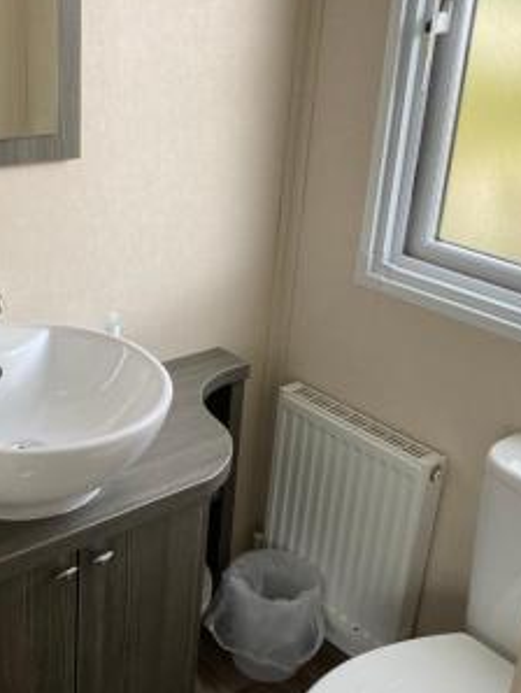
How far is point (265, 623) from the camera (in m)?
2.270
